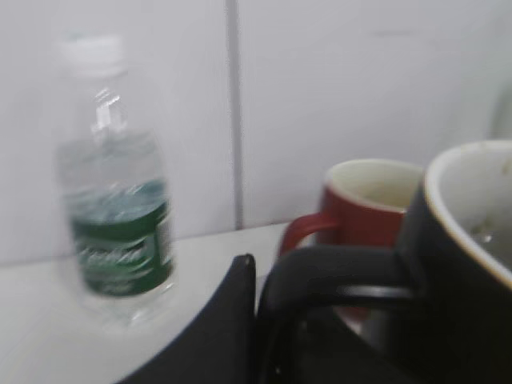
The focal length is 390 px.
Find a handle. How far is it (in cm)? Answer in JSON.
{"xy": [308, 224], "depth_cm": 24.3}
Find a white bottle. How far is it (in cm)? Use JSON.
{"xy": [110, 172], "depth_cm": 22.0}
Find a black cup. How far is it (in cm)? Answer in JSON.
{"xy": [443, 290], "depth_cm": 7.0}
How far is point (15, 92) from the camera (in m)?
0.26
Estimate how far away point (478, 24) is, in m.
0.36
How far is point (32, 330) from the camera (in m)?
0.25
